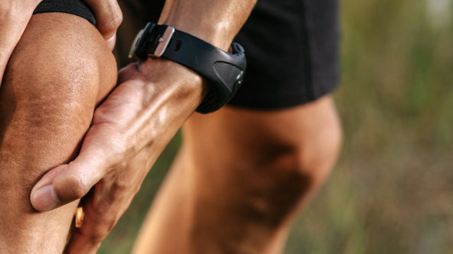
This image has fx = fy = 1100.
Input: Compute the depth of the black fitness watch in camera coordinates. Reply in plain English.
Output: As far as I can tell, the black fitness watch is 25.7 in from the camera.
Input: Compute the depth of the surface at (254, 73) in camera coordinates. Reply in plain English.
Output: As far as I can tell, the surface at (254, 73) is 33.8 in from the camera.
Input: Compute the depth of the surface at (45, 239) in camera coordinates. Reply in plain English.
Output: As far as I can tell, the surface at (45, 239) is 23.7 in from the camera.
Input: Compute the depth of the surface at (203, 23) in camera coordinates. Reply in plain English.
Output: As far as I can tell, the surface at (203, 23) is 25.9 in from the camera.
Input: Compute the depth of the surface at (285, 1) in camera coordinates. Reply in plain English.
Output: As far as I can tell, the surface at (285, 1) is 33.7 in from the camera.
